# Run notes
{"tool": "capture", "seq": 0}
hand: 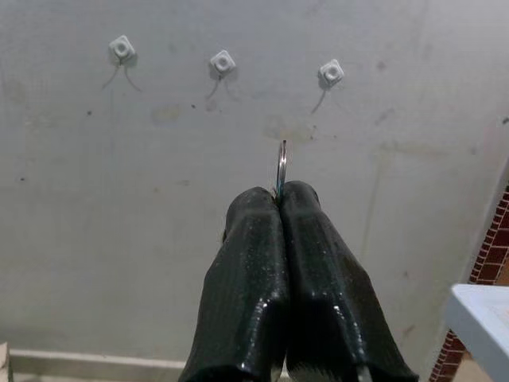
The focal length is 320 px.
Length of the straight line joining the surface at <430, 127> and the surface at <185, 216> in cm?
64.9
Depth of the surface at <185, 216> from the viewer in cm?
84.6
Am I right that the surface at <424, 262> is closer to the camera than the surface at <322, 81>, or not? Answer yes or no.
no
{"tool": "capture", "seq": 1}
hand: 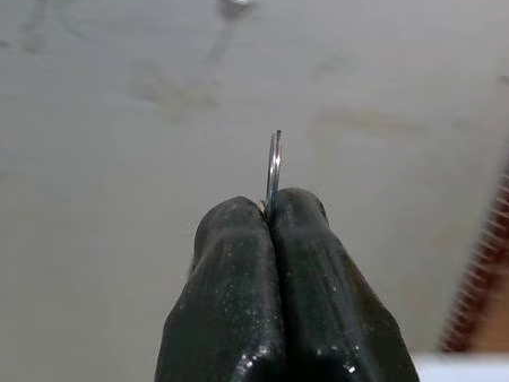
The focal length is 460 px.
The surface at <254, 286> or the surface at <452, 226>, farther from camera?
surface at <452, 226>
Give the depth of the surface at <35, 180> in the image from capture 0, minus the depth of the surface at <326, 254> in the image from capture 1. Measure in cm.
76.1
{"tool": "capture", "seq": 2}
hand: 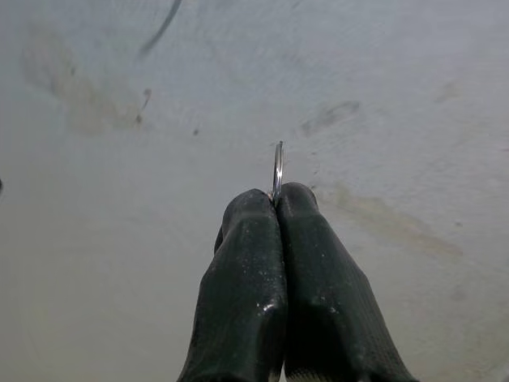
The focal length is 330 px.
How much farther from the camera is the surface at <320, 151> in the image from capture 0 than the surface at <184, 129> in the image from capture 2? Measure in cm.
49.4
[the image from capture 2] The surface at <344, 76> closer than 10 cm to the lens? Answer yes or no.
no
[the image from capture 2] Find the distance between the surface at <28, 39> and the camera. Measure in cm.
27.9
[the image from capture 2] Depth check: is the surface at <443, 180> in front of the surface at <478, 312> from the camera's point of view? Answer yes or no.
yes
